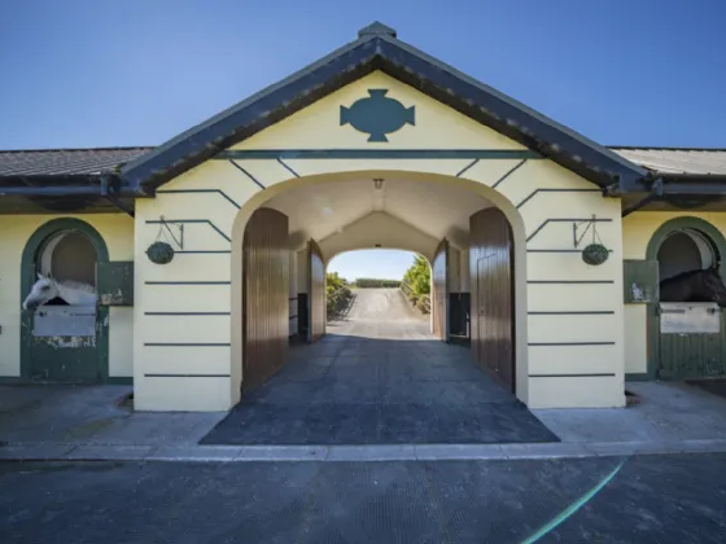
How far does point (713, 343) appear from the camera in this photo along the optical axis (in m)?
6.32

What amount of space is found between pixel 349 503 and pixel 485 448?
165 centimetres

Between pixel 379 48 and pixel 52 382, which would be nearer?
pixel 379 48

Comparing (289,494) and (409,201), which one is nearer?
(289,494)

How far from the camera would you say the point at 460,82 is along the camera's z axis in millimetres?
4772

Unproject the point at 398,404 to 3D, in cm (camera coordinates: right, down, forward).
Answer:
(52, 190, 523)

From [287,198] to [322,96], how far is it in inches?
100

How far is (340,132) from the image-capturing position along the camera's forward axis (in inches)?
203

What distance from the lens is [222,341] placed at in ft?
16.7

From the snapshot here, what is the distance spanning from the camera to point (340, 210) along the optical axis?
989 cm

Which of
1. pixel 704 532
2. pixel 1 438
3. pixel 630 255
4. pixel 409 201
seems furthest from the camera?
pixel 409 201

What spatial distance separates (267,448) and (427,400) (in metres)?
2.44

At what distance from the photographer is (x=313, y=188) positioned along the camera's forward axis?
7.29m

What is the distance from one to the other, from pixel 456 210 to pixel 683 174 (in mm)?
4121

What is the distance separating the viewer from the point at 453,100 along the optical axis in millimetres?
4981

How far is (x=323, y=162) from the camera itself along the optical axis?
5.14 meters

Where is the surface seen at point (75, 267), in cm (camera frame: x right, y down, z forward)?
(-653, -11, 859)

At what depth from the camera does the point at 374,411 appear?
4.98 m

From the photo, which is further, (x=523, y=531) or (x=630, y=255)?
(x=630, y=255)

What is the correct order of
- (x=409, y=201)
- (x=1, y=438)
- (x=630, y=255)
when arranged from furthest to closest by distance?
1. (x=409, y=201)
2. (x=630, y=255)
3. (x=1, y=438)

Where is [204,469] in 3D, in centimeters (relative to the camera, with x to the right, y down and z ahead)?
(-152, 190, 358)

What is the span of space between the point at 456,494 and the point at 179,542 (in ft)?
6.92

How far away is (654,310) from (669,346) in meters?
0.71
